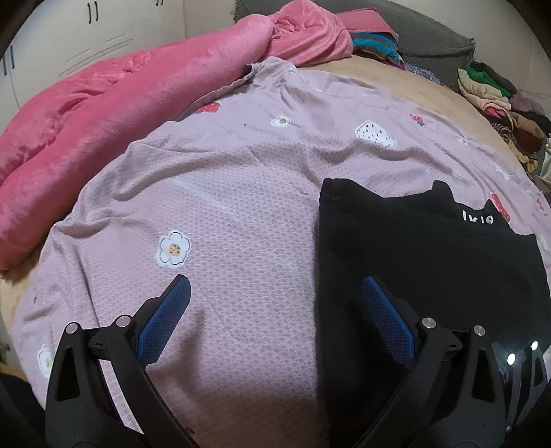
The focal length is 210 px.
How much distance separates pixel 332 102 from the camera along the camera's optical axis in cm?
30.4

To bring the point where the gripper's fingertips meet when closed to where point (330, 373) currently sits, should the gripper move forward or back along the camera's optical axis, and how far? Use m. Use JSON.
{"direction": "back", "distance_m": 0.030}

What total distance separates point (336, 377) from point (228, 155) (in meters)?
0.223

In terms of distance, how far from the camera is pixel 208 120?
0.962 feet

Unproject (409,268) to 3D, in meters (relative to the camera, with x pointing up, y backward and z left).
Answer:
(-0.039, -0.141, -0.107)

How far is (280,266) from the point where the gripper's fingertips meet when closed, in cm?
2.7

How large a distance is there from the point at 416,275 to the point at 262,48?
24.55 inches

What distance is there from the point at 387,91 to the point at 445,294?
54.9 centimetres

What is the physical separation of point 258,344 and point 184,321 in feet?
0.183

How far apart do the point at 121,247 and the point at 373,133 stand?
0.335 metres

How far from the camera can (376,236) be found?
152 millimetres

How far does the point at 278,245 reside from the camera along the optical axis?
0.168m

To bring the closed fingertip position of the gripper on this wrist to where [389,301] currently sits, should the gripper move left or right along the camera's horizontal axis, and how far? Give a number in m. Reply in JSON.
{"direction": "right", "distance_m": 0.054}

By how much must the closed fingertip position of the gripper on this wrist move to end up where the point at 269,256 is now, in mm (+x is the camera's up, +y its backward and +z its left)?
(6, -32, 4)

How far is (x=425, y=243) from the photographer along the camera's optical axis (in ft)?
0.510

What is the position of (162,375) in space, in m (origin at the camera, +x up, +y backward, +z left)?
(-0.108, -0.102, 0.079)

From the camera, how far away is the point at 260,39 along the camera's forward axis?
0.424m

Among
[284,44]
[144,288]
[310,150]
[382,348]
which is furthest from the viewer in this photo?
[284,44]

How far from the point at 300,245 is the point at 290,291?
0.039 m

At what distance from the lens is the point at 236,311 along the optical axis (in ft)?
0.452

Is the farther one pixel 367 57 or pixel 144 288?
pixel 367 57

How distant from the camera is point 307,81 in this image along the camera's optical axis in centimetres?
40.6

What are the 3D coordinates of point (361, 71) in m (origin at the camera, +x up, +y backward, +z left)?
(0.644, -0.699, -0.377)

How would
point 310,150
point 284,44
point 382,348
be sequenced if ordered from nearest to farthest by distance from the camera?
point 382,348, point 310,150, point 284,44

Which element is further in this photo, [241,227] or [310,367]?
[241,227]

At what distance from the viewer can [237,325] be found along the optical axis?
13.1 centimetres
